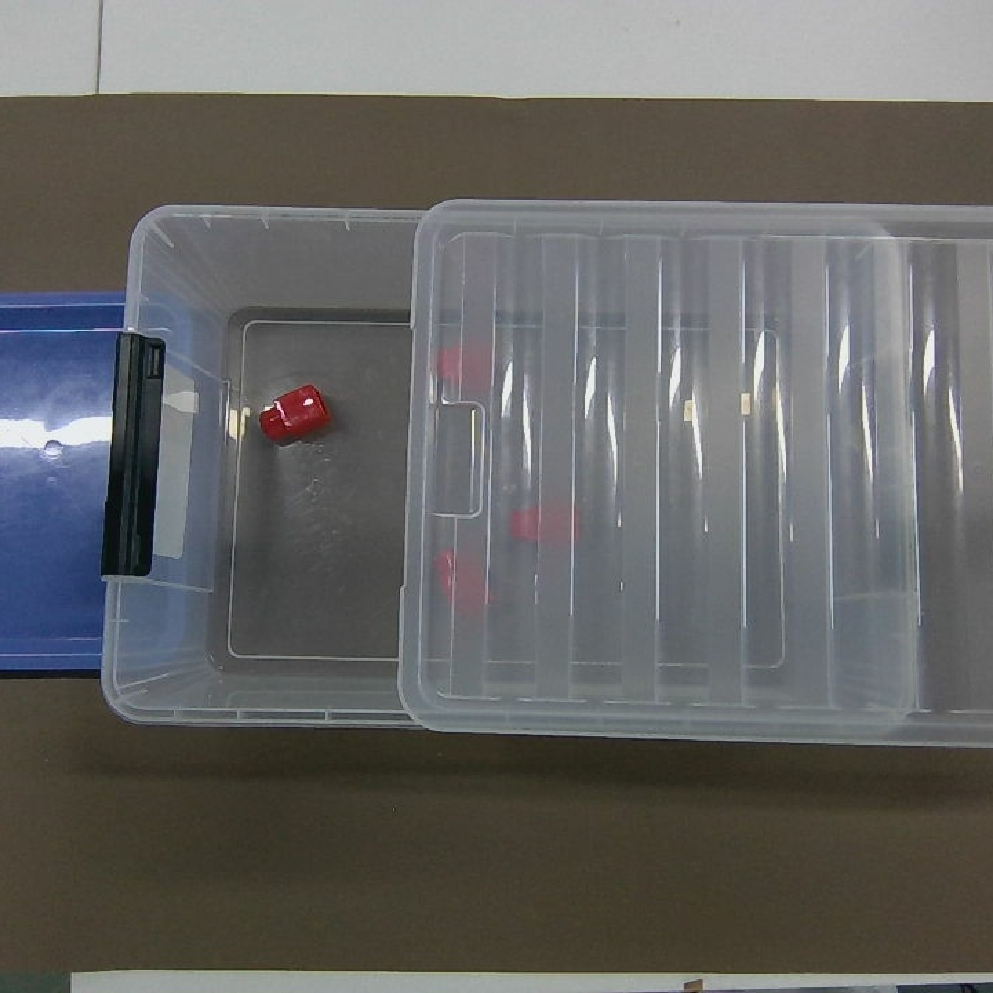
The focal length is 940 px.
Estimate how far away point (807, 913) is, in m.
0.815
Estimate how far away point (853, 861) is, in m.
0.819
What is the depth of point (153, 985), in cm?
81.2
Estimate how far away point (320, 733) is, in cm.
83.7
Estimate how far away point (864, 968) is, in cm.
81.4
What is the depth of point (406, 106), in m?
0.892
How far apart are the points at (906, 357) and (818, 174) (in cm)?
28.3
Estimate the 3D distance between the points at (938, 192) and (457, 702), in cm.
65.4
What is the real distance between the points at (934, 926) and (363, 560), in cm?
58.8
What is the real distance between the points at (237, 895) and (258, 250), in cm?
57.8
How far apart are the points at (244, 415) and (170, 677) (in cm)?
24.1
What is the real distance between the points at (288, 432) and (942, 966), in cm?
73.0
